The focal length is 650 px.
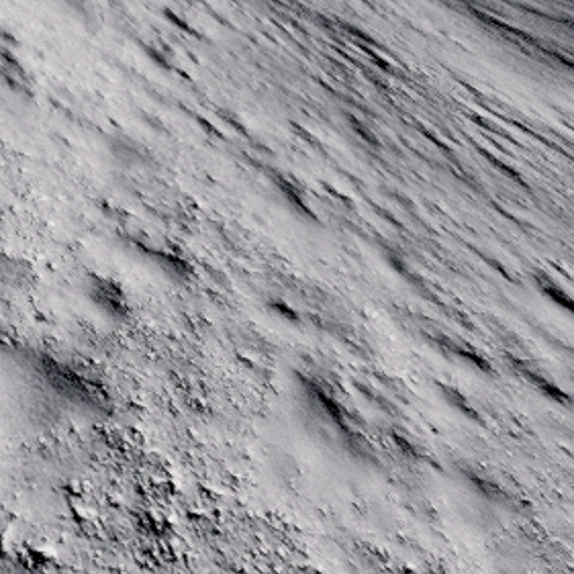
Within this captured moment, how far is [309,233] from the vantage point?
9253mm

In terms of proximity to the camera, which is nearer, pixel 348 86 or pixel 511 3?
pixel 348 86

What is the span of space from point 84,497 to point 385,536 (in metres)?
2.53

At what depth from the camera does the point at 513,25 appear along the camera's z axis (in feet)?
131

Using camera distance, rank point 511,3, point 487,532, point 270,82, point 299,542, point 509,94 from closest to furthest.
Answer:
point 299,542 < point 487,532 < point 270,82 < point 509,94 < point 511,3

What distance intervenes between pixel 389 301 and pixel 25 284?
465 centimetres

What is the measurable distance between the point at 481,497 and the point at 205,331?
3.23m

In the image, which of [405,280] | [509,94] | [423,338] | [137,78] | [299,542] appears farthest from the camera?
[509,94]

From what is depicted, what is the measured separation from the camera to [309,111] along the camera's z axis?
13276 mm

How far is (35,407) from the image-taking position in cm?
520

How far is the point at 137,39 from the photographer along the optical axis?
1188cm

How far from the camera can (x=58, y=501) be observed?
4.74 m

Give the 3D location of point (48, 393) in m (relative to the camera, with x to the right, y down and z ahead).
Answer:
(-1.84, 0.79, 5.34)

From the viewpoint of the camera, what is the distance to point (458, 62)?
25634mm

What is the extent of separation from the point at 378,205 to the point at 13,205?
245 inches

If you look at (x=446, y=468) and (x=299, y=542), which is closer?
(x=299, y=542)

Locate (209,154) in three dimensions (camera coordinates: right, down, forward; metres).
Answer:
(-1.13, -2.04, 9.72)

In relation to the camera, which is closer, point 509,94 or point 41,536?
point 41,536

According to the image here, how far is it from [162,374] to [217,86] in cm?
746

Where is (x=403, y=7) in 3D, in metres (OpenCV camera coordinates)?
(5.84, -14.02, 30.93)

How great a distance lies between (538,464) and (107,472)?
4.87 m

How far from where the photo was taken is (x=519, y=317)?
10.1 meters

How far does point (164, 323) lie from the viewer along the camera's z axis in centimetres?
652
